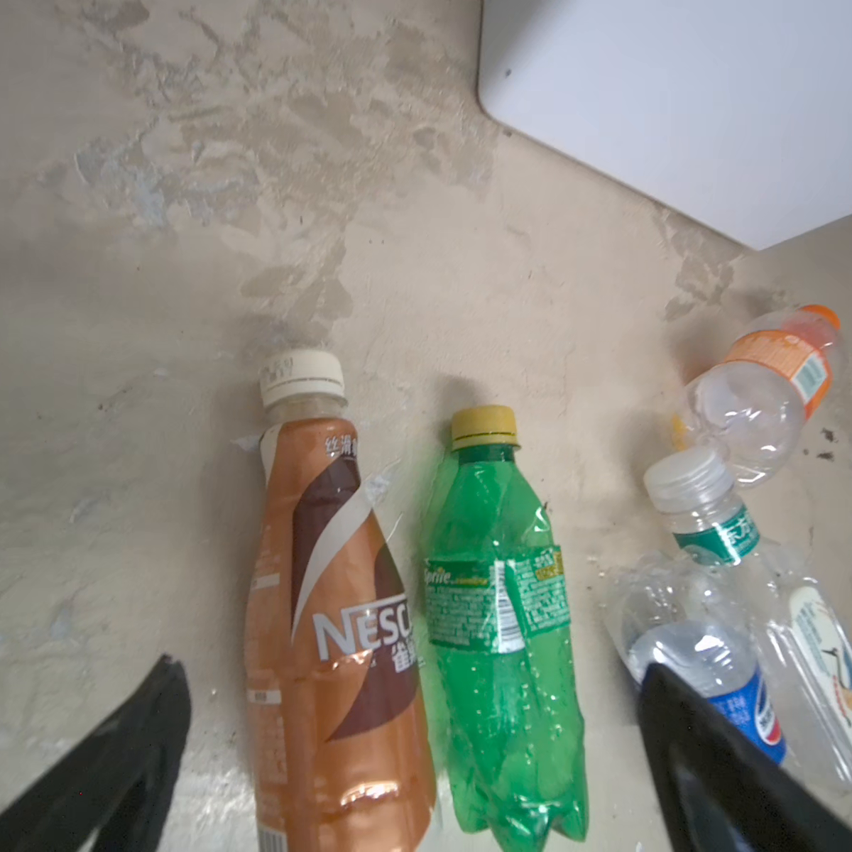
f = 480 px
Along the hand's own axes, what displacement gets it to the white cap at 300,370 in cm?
left: 4.0 centimetres, up: 2.1 centimetres, forward: 10.5 centimetres
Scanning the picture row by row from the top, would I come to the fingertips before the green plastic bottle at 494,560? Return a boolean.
false
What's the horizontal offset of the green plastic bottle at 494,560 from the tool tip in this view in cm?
right: 3.3 centimetres
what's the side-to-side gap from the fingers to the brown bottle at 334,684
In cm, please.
left: 2.2 centimetres
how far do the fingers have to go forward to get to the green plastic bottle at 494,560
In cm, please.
7.7 centimetres
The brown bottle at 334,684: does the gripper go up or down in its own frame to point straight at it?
down
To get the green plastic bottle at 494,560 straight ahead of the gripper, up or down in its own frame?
down
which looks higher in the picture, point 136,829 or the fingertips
the fingertips
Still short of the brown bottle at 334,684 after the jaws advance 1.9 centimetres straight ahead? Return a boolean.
true
